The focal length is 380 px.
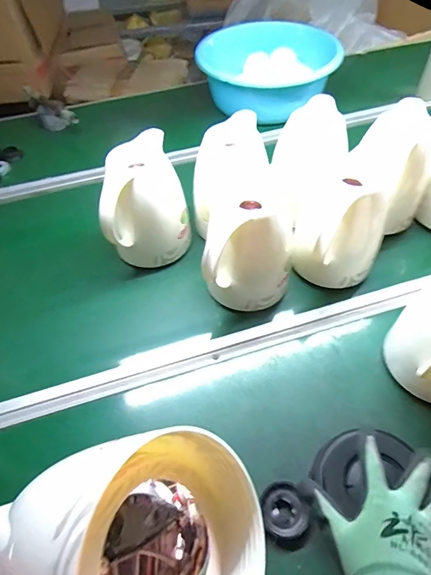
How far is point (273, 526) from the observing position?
0.480m

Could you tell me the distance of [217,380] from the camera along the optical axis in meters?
0.631

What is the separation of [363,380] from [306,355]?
97 millimetres

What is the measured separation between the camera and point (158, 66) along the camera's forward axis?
4.837 feet

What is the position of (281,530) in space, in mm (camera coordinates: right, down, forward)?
(83, 307, 479)

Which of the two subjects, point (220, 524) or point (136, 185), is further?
point (136, 185)

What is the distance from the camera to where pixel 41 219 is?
837 millimetres

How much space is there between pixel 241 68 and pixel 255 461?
1094 mm

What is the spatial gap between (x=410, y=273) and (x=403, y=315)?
1.020 feet

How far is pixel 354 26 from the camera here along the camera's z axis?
1526 millimetres

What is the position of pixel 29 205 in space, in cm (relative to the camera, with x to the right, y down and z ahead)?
(-41.9, -18.5, 86.9)

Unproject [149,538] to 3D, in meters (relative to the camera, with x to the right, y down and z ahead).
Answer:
(-0.048, 0.184, 0.278)

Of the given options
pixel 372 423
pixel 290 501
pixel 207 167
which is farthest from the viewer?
pixel 207 167

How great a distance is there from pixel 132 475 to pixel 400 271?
0.778m

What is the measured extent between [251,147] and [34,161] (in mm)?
604

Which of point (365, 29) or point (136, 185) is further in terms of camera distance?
point (365, 29)

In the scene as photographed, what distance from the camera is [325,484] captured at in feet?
1.607

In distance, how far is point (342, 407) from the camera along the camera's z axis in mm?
590

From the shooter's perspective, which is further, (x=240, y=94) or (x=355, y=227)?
(x=240, y=94)

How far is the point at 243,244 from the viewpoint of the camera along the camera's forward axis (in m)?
0.579

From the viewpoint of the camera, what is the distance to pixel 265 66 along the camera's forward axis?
1155 mm

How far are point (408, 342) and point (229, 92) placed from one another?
750 mm

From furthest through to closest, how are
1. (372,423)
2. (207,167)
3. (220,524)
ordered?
(207,167), (372,423), (220,524)
